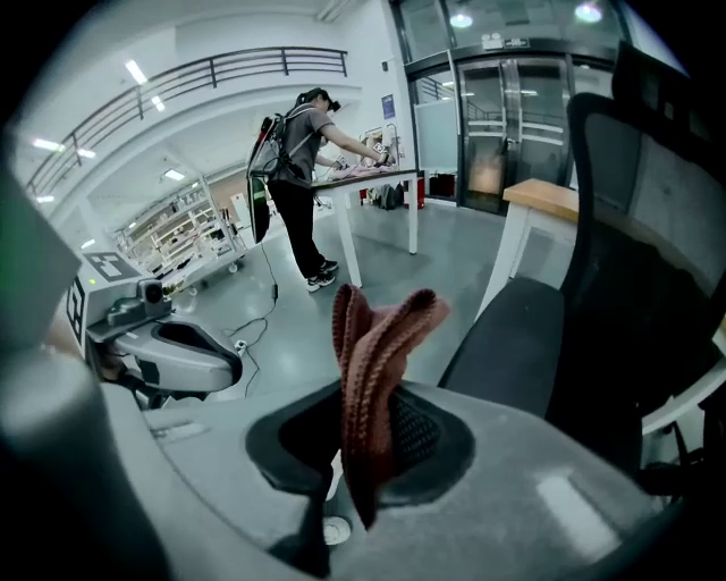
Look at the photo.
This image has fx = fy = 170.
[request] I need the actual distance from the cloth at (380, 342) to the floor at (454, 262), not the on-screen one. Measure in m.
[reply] 1.52 meters.
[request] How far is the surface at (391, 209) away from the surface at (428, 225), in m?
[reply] 1.08 meters.
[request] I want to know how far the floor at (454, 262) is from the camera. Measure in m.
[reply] 1.37 meters.
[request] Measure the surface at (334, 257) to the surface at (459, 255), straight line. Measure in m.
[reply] 1.24 meters.
